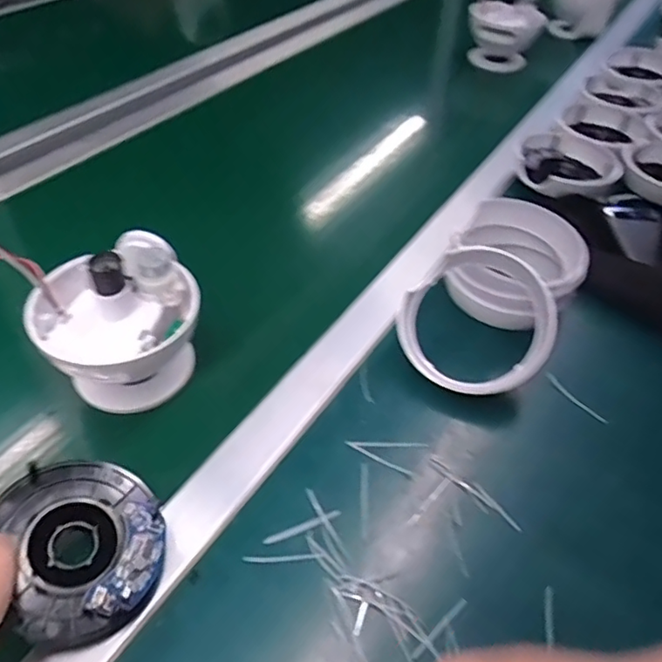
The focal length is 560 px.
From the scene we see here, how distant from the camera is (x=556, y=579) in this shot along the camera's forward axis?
0.361 metres

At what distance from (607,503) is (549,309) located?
0.149 meters

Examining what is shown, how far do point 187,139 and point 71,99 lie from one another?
0.640 metres

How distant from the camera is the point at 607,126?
2.570ft

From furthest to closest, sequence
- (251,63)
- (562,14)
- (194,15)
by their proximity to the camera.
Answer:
(251,63), (194,15), (562,14)

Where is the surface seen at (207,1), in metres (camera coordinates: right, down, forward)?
(-0.279, -0.741, 1.251)

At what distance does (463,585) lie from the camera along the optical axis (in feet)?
1.169

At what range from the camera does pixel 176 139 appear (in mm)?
901

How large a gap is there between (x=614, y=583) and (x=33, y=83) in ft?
4.698

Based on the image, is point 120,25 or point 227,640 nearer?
point 227,640

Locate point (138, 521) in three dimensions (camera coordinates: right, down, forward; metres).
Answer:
(-0.119, 0.117, 0.348)

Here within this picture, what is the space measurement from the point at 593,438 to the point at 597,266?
7.50 inches

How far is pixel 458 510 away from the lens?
0.390 meters

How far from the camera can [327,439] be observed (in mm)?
422

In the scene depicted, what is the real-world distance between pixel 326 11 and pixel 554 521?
1628 mm

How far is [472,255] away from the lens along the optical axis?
46.7 centimetres

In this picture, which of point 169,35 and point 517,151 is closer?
point 517,151

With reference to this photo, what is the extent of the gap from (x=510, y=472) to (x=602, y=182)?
0.402m

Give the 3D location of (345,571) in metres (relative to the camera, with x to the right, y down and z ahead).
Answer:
(0.009, 0.151, 0.357)

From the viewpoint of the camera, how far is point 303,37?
162.3cm

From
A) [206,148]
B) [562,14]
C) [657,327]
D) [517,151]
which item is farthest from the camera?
[562,14]

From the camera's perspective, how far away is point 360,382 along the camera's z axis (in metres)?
0.460

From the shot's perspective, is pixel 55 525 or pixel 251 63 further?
pixel 251 63
